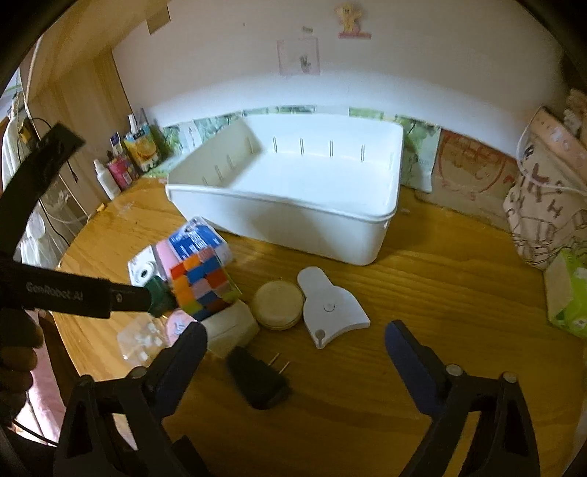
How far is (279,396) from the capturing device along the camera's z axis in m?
0.166

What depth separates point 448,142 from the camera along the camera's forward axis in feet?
0.898

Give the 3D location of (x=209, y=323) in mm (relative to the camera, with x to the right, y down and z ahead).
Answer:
(-85, 63, 204)

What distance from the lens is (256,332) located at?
208mm

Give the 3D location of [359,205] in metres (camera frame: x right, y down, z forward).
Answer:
(0.090, -0.077, 0.310)

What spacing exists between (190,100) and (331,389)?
595 mm

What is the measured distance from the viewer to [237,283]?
25.8 centimetres

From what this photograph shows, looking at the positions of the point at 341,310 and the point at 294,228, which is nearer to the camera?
the point at 341,310

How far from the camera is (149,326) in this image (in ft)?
0.764

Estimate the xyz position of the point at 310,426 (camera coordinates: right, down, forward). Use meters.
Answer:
(0.012, 0.147, 0.159)

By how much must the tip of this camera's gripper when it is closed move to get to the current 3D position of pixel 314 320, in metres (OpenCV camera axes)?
(0.015, 0.020, 0.072)

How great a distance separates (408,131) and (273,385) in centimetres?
39.2

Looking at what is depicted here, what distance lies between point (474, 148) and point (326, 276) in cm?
33.2

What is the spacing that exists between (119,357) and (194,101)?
519mm

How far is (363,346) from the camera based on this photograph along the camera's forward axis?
19.8 centimetres

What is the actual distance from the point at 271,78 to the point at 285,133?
0.116 m

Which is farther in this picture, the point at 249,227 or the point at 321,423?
the point at 249,227

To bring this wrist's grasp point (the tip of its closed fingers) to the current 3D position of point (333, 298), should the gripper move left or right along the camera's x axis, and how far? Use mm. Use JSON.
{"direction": "right", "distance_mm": 34}

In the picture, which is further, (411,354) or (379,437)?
(379,437)

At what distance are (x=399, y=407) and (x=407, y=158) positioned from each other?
37.3cm

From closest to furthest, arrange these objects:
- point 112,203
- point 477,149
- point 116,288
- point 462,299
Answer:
point 116,288, point 462,299, point 477,149, point 112,203

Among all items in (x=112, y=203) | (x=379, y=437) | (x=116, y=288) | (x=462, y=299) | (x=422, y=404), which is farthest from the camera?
(x=112, y=203)

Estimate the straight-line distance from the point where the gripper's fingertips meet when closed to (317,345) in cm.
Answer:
7.6

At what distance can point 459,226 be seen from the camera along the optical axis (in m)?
0.269

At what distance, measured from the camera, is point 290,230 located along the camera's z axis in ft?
0.789

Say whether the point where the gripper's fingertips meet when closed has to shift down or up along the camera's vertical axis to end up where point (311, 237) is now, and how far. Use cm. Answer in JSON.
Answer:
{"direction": "up", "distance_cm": 5.9}

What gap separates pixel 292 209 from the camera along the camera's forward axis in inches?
8.17
